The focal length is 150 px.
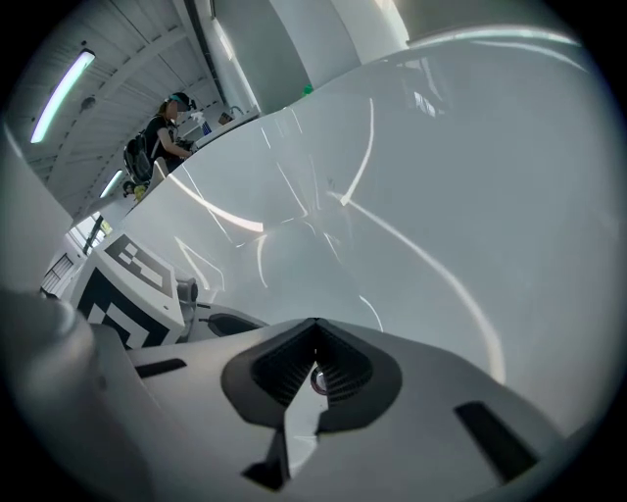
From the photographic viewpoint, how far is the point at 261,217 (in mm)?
725

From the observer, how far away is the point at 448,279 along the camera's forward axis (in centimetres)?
13.2

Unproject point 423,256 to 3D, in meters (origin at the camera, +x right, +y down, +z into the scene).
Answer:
(0.138, 0.010, 0.164)

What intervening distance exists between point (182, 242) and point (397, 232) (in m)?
0.879

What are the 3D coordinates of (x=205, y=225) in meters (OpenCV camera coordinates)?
(-0.556, -0.121, 0.644)

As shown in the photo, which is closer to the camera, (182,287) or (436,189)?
(182,287)

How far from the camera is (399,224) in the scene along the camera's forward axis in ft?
0.627

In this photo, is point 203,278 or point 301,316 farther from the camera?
point 203,278

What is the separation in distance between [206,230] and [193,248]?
11.1 cm

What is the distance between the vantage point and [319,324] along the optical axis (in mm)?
94

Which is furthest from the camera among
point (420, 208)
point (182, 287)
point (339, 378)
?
point (420, 208)

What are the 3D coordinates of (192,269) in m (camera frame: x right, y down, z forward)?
(-0.613, 0.101, 0.612)

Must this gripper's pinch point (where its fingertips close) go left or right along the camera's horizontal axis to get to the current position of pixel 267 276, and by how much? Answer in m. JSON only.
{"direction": "left", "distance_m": 0.159}

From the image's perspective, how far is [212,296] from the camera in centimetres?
51.8

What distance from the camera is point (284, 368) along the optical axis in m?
0.070

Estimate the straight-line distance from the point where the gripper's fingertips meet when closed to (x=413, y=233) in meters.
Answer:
0.166

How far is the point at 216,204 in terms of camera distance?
65.5cm

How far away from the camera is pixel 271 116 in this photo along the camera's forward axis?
507 millimetres

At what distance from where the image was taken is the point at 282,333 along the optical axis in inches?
3.20

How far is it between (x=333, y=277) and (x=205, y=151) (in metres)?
0.895

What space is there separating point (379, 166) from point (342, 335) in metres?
0.209

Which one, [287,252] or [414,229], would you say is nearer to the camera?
[414,229]

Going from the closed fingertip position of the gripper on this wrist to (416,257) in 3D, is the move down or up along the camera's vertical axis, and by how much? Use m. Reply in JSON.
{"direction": "up", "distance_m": 0.042}

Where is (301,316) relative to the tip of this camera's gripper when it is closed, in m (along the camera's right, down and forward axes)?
(-0.030, 0.124, 0.262)

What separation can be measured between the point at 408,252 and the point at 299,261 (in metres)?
0.361

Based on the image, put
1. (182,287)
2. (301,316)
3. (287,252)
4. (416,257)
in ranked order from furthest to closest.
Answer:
1. (287,252)
2. (301,316)
3. (416,257)
4. (182,287)

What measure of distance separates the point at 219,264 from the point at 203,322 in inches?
23.61
